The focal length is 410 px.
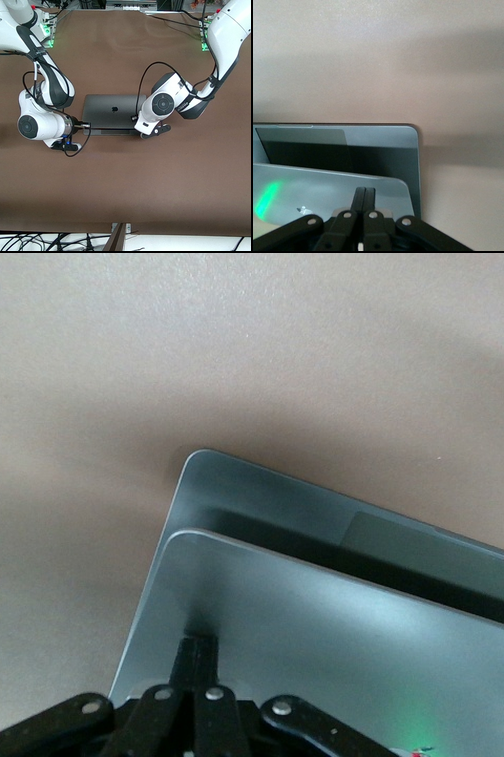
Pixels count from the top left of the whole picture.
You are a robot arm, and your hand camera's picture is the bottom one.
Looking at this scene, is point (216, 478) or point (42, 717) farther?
point (216, 478)

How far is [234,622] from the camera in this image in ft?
0.596

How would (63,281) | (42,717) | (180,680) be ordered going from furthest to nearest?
1. (63,281)
2. (180,680)
3. (42,717)

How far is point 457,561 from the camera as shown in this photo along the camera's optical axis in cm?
21.6

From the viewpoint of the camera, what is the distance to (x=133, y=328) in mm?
165

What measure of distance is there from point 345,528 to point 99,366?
0.135 metres

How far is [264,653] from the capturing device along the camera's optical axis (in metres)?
0.190

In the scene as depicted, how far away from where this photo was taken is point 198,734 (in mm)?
92

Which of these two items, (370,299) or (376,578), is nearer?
(370,299)

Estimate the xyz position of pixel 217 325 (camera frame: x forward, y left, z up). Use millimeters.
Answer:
(169, 14, 74)

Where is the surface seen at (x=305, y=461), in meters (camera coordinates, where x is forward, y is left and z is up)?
(0.193, -0.025, 0.020)

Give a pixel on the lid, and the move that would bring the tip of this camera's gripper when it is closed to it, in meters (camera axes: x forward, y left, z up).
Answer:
[357,652], offset (0.030, -0.071, -0.005)

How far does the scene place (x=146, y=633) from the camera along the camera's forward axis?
0.184 meters

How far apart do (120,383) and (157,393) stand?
0.016m

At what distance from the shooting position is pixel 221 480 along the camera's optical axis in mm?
187

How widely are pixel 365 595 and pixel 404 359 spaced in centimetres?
10.4

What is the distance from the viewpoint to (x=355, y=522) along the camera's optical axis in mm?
202

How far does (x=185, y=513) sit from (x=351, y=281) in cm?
12.2
